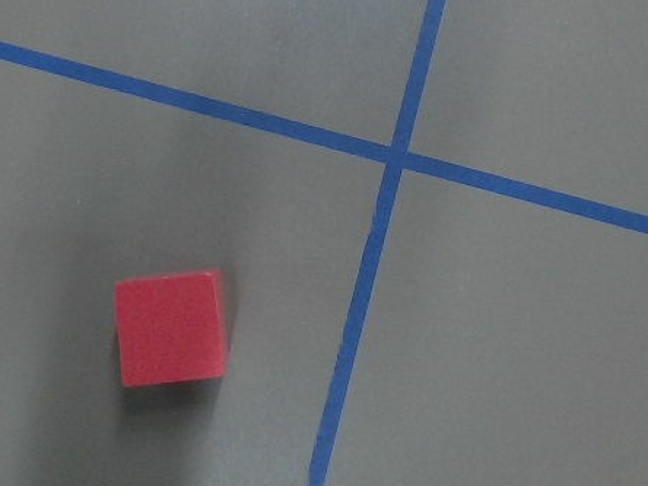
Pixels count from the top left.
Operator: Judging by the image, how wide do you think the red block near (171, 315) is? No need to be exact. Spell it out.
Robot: Five centimetres.
